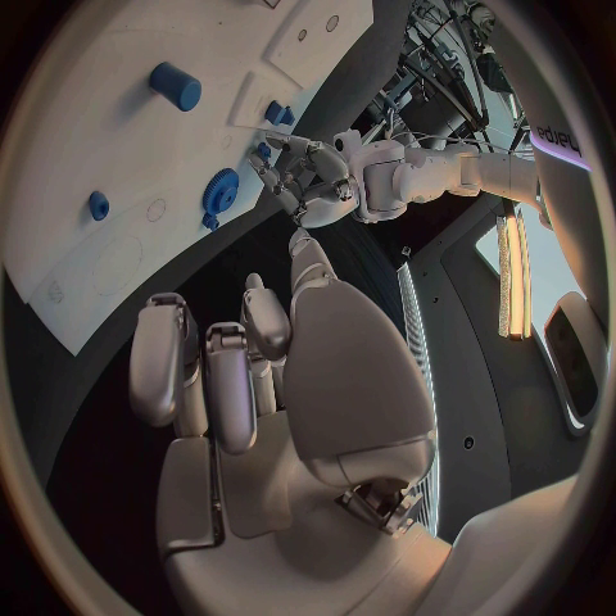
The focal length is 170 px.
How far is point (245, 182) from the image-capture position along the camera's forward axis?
264 millimetres

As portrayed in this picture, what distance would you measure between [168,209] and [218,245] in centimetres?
20.0

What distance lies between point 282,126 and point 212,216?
0.161 meters

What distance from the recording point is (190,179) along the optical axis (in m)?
0.151

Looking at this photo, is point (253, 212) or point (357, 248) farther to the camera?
point (357, 248)

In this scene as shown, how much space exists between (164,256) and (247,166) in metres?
0.164

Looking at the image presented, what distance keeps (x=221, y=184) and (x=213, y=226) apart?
5.7cm

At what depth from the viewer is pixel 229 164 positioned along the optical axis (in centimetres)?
19.4

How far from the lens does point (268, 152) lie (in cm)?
20.8

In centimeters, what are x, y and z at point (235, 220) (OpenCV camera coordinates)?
(-14.6, -15.1, 33.9)

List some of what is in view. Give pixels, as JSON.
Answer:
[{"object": "palm", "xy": [348, 372]}]

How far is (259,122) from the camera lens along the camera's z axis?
168 millimetres

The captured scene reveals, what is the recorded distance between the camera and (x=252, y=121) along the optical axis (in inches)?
6.13

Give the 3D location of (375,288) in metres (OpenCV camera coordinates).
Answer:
(0.759, -0.166, 1.725)

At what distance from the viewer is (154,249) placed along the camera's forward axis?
16.4cm

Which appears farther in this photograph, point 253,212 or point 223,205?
point 253,212

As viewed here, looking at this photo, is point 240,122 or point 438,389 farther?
point 438,389

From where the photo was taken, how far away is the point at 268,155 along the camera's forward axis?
0.211m
